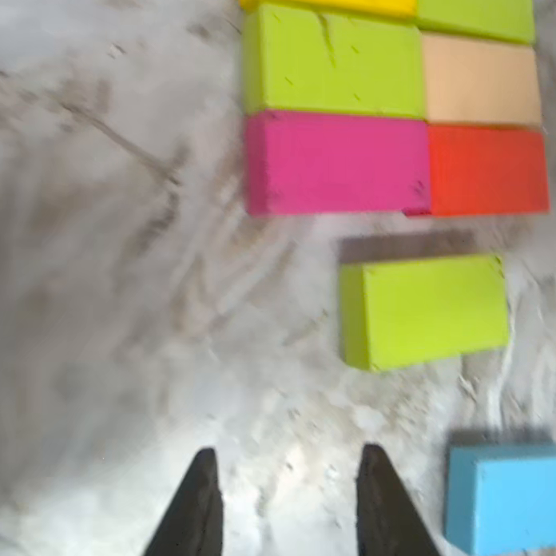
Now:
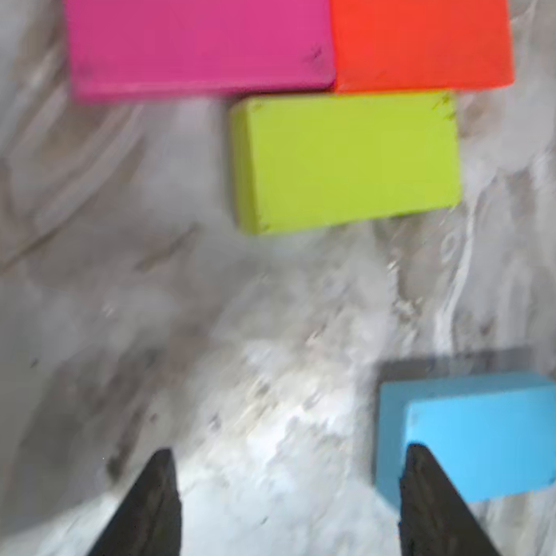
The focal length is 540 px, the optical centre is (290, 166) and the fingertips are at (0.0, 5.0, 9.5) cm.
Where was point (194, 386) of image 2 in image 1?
[318, 442]
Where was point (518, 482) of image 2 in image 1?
[552, 538]
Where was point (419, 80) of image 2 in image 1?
[486, 206]
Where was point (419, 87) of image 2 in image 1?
[486, 212]
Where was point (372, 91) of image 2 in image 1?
[455, 215]
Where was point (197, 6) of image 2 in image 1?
[345, 151]
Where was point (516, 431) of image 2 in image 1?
[553, 492]
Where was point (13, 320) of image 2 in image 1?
[200, 381]
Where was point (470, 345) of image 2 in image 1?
[513, 419]
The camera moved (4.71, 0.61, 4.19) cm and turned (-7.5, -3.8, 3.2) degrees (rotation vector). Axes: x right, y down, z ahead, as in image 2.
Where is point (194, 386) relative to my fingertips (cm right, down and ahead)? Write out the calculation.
Match in image 1: (318, 442)
Lens distortion: small
With the camera's turn undone = (318, 442) rotated by (7.5, 3.8, -3.2) degrees = (364, 357)
Disparity in x = 364 − 194 = 170 px
Pixels from centre = 364 − 290 = 74 px
Depth = (focal length × move right − pixels from centre × move ahead) / disparity = (540 × 4.71 − 74 × 4.19) / 170 = (2543.4 − 310.06) / 170 = 2233.34 / 170 = 13.1 cm
Right of the camera ≈ -2.3 cm
Down from the camera ≈ 5.0 cm
From the fingertips = (right, down, depth) − fingertips = (-2.3, 5.0, 13.1) − (0.0, 5.0, 9.5) = (-2.3, 0.0, 3.6) cm
Between the fingers? no
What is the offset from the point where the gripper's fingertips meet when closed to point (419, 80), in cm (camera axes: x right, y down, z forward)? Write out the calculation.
Match in image 1: (486, 206)
Lens distortion: small
With the camera's turn undone = (486, 206) rotated by (7.5, 3.8, -3.2) degrees = (528, 123)
Disparity in x = 528 − 419 = 109 px
Pixels from centre = 528 − 290 = 238 px
Depth = (focal length × move right − pixels from centre × move ahead) / disparity = (540 × 4.71 − 238 × 4.19) / 109 = (2543.4 − 997.22) / 109 = 1546.18 / 109 = 14.2 cm
Right of the camera ≈ 3.4 cm
Down from the camera ≈ -2.1 cm
From the fingertips = (right, down, depth) − fingertips = (3.4, -2.1, 14.2) − (0.0, 5.0, 9.5) = (3.4, -7.1, 4.7) cm
Between the fingers? no
